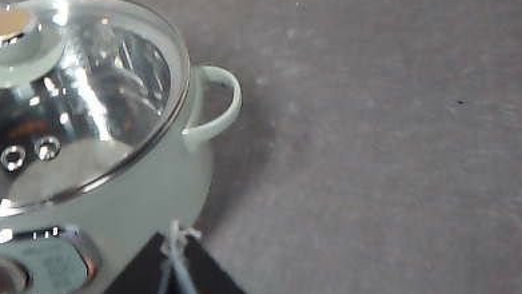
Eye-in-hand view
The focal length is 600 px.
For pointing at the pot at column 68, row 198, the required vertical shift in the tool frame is down.
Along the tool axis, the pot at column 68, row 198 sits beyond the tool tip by 21.2cm.
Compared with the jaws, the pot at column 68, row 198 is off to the left.
